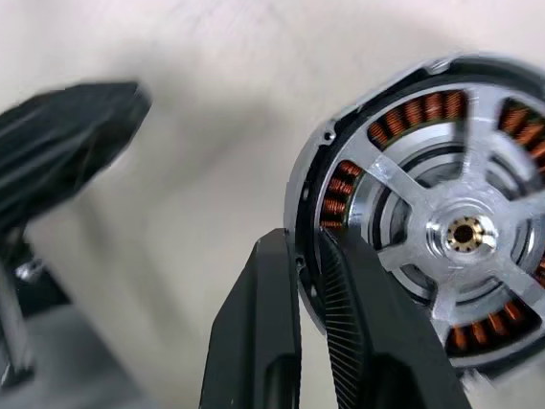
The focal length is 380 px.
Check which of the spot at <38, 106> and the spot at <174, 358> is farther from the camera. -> spot at <174, 358>
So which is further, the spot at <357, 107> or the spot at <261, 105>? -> spot at <261, 105>
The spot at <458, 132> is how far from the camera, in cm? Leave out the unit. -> 9.0
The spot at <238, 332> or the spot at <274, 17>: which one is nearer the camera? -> spot at <238, 332>
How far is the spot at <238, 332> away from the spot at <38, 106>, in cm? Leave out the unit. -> 9.2
